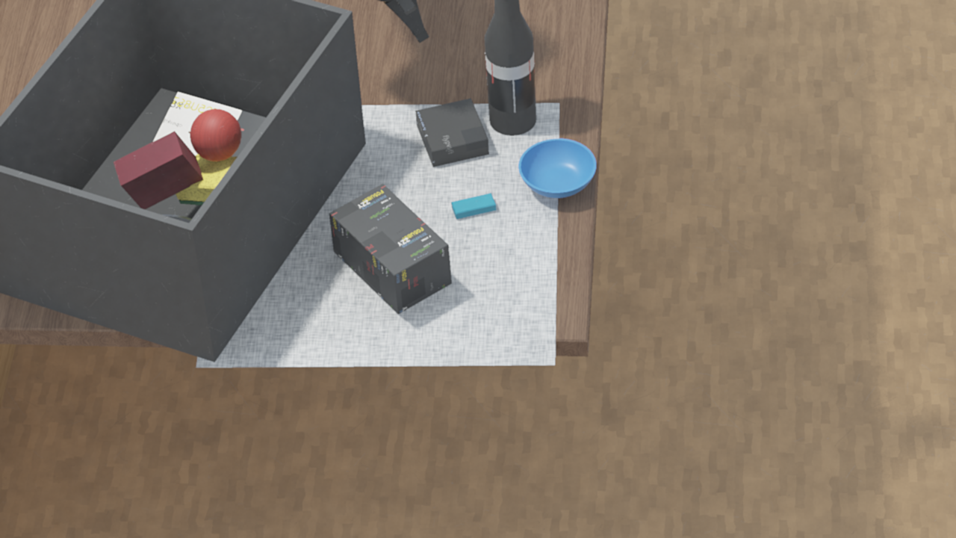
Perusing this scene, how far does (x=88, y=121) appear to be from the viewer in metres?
3.430

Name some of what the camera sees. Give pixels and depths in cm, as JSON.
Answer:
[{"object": "box", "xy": [452, 132], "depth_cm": 347.0}]

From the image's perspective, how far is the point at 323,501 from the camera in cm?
396.9

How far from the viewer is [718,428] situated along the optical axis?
4029mm

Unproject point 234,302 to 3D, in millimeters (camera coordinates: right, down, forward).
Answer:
(-286, 40, 3262)

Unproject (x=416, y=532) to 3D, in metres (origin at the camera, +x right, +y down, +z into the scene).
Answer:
(-0.087, 0.371, 3.922)

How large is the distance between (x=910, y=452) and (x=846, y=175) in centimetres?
57.0

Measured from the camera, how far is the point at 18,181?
3177mm

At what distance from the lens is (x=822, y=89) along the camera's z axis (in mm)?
4517

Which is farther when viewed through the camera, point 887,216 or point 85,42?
point 887,216

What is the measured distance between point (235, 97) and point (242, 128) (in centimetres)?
10.6

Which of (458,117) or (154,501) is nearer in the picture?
(458,117)

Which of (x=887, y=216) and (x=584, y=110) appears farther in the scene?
(x=887, y=216)

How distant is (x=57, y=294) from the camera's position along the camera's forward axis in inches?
129.98

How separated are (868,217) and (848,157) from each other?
0.451 ft

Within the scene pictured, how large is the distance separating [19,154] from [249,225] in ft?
0.965

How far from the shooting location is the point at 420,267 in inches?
128.71

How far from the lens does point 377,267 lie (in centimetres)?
327.9
